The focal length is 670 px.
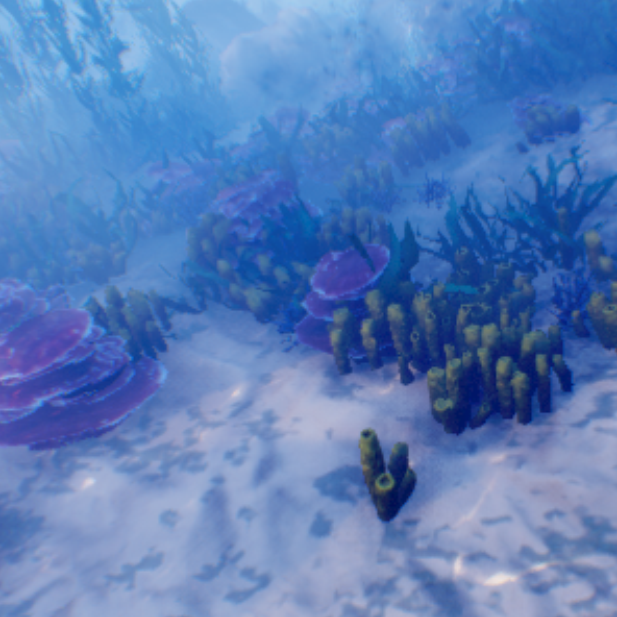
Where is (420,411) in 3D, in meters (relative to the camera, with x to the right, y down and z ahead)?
(0.98, 0.90, 5.61)

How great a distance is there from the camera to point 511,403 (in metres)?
5.23

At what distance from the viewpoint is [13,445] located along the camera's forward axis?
6.31m

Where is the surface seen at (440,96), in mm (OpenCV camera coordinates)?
(2515, -3855, 12392)

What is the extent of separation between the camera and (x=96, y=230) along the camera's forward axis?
38.2 feet

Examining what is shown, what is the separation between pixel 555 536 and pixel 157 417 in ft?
13.1

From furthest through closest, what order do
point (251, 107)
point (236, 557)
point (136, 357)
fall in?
point (251, 107) → point (136, 357) → point (236, 557)

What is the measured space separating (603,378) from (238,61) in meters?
17.2

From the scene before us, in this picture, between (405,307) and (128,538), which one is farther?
(405,307)

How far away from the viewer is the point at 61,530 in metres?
5.57

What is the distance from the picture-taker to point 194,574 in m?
4.70

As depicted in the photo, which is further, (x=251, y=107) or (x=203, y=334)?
(x=251, y=107)

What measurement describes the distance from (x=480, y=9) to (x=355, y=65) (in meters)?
3.89

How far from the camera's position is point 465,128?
36.5 feet

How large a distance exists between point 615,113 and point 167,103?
1259 centimetres

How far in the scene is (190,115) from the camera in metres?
17.2

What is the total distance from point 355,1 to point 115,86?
10408 millimetres

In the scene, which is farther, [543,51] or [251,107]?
[251,107]

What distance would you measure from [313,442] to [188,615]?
1.70m

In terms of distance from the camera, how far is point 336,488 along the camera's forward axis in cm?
504

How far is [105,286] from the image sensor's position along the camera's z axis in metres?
9.98

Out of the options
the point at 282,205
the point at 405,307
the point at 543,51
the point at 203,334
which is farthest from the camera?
the point at 543,51

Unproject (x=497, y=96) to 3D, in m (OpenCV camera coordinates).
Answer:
(3.24, -3.54, 11.19)
